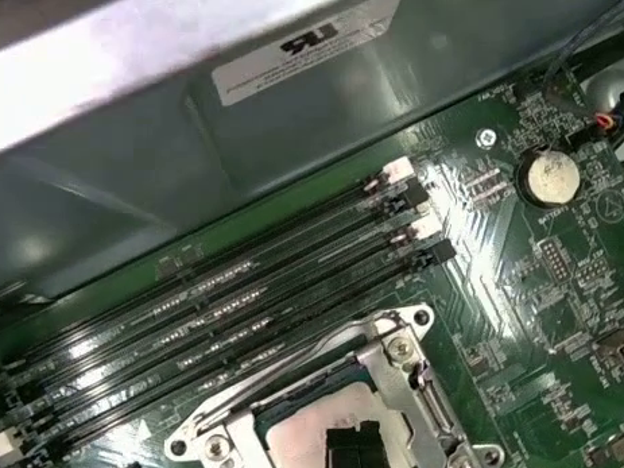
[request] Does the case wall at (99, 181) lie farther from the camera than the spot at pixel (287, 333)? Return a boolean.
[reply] False
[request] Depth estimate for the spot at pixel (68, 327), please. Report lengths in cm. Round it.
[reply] 18 centimetres.
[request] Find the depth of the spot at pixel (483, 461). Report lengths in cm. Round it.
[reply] 19 centimetres.
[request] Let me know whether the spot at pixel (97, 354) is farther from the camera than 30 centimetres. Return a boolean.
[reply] False
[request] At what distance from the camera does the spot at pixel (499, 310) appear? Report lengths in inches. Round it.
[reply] 8 inches.
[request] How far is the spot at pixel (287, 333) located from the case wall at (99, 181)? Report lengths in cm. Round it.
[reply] 10 centimetres.
